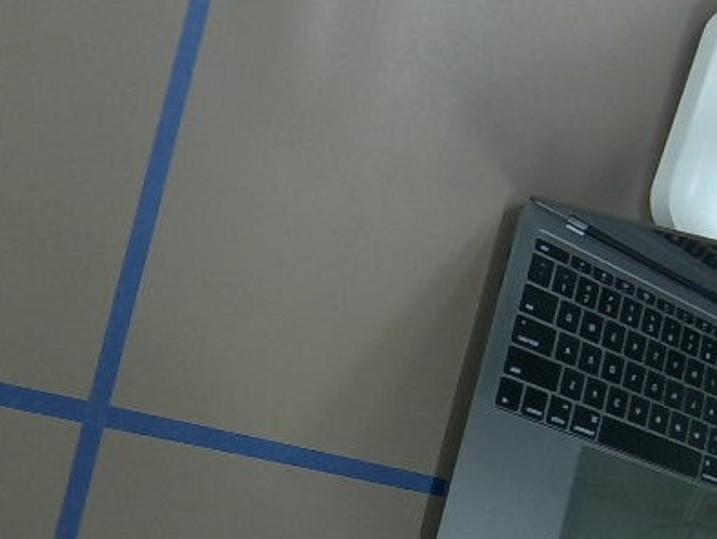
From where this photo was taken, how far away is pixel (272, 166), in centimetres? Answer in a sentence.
The camera sees pixel (272, 166) at a depth of 42.2 cm.
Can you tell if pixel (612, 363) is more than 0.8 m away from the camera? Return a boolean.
False
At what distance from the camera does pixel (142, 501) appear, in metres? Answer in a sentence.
Pixel (142, 501) lies at roughly 0.378 m from the camera.
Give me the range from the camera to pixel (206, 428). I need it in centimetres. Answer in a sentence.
Looking through the camera, pixel (206, 428) is about 39.5 cm away.
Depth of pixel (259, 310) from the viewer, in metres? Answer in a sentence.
The camera sees pixel (259, 310) at a depth of 0.414 m.
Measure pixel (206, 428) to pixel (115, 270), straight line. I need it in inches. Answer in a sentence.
distance from pixel (206, 428) to pixel (115, 270) is roughly 3.4 in
